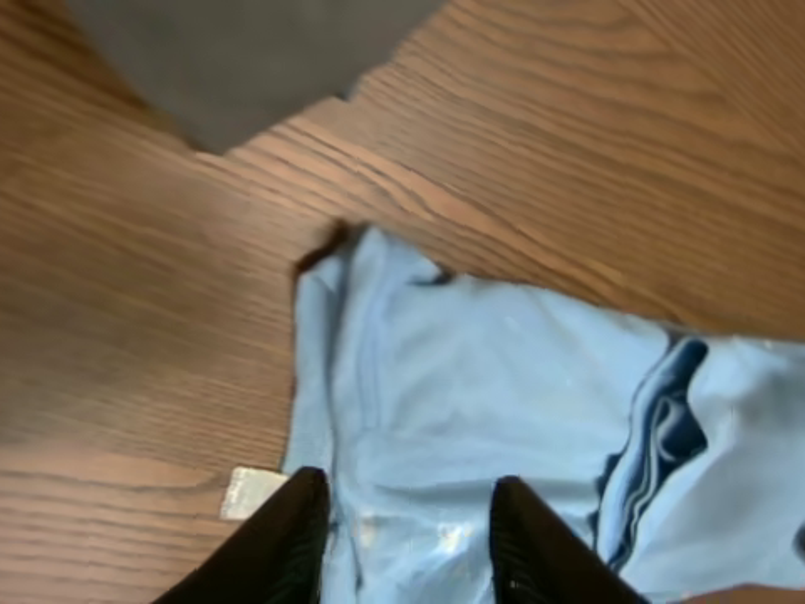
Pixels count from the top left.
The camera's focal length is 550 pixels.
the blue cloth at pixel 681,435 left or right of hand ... Right.
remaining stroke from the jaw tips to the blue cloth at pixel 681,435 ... 21.0 centimetres.
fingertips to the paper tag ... 18.7 centimetres.
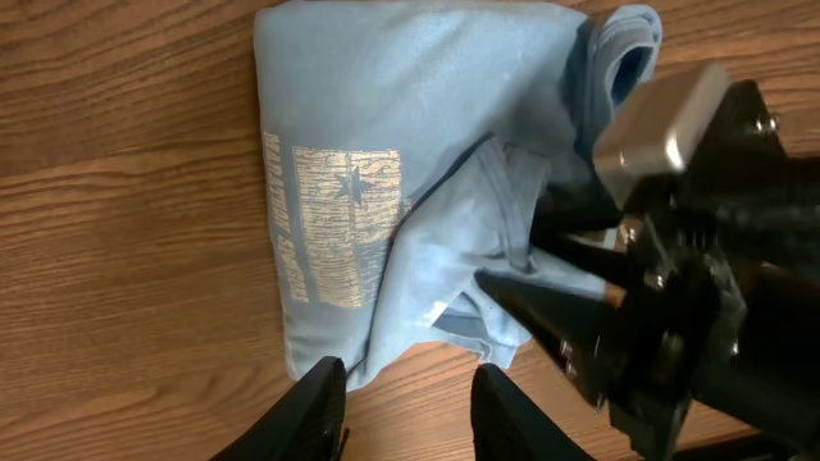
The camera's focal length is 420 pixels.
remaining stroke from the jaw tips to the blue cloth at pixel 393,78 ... 12.4 centimetres.
